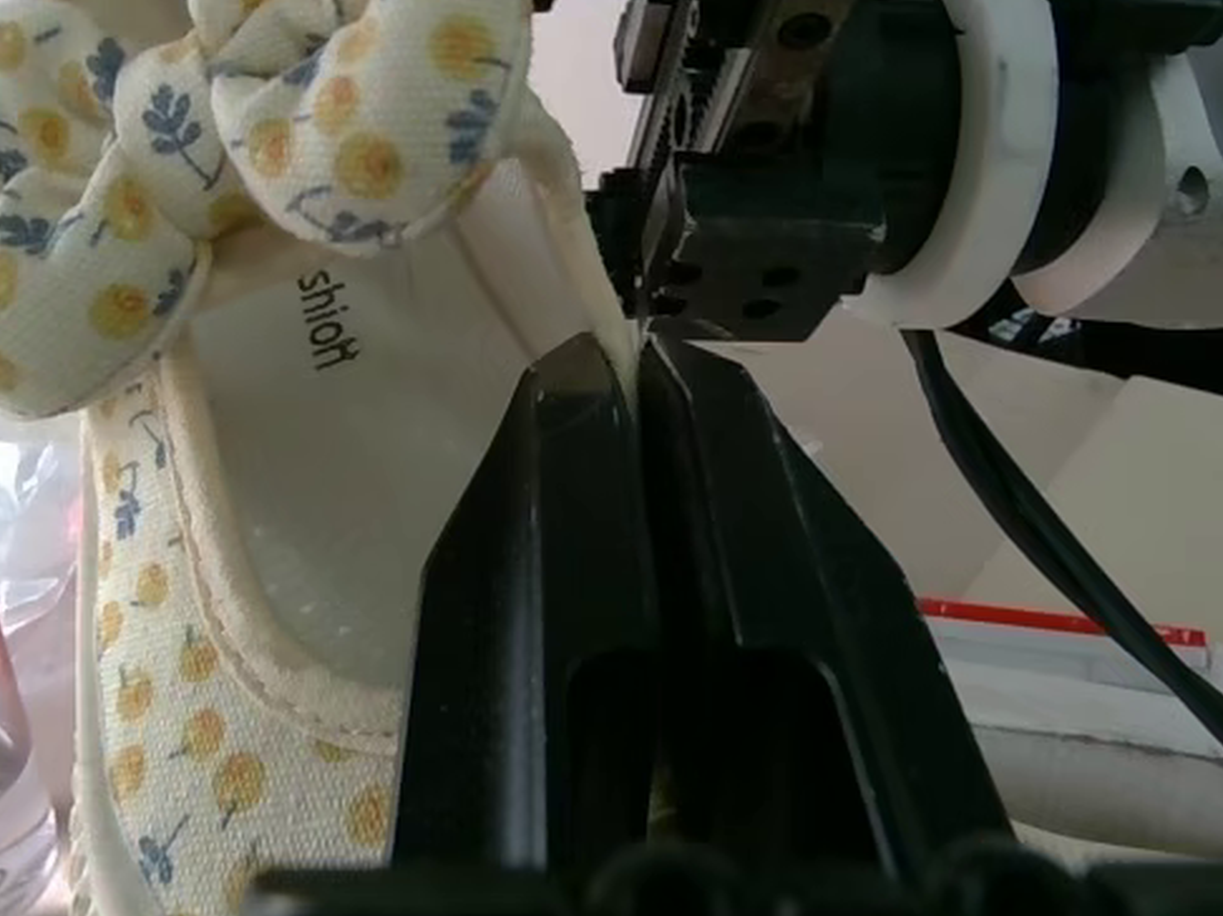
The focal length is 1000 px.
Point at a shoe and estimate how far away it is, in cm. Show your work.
Location: (202, 200)
Edges: (4, 407), (592, 249)
Apparent span = √((592 - 4)² + (407 - 249)²) = 609 px
Real span ≈ 6.5 cm
Distance = focal length · real span / apparent span = 1000 · 6.5 / 609 = 10.7 cm
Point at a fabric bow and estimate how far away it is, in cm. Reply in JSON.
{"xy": [343, 91], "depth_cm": 7.3}
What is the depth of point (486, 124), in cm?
7.4
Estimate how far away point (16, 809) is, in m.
0.286
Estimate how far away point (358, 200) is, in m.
0.077
